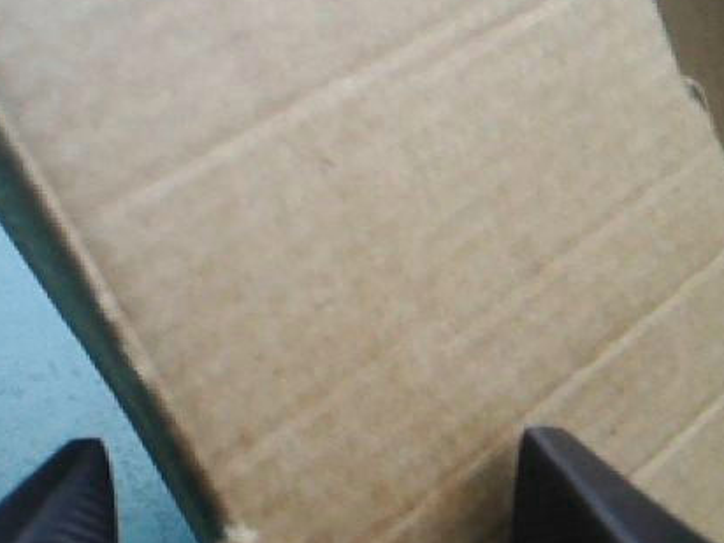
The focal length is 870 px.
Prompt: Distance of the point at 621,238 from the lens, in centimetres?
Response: 14.1 centimetres, roughly.

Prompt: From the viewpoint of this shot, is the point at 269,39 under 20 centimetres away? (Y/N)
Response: Y

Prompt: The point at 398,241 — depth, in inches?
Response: Maybe 4.7 inches.

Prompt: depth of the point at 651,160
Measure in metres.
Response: Depth: 0.145 metres.

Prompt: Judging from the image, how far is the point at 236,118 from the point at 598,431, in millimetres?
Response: Around 74 millimetres, point to point.

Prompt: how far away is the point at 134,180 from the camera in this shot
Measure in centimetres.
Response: I'd say 10.1 centimetres.

